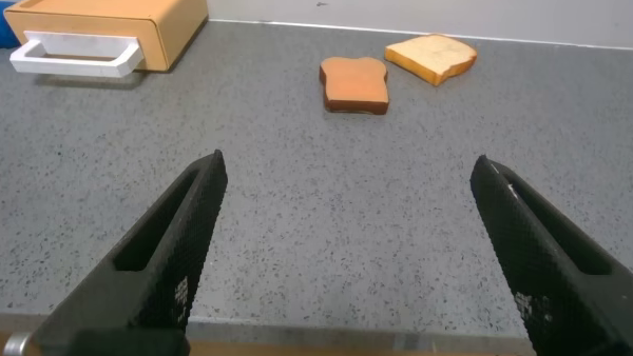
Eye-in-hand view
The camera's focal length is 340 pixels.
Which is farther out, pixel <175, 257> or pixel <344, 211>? The more distant is pixel <344, 211>.
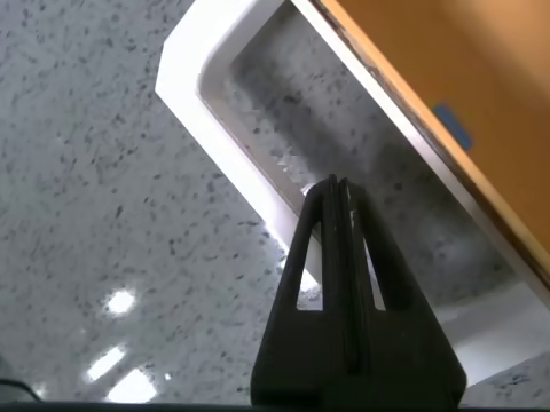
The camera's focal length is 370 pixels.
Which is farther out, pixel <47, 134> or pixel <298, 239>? The more distant is pixel <47, 134>.
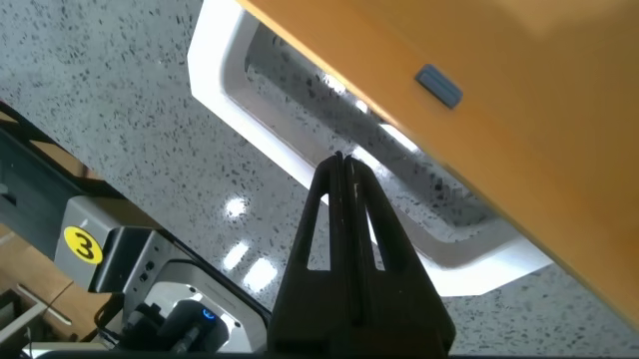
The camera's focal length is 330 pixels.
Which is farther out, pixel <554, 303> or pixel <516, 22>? The more distant is pixel <554, 303>.
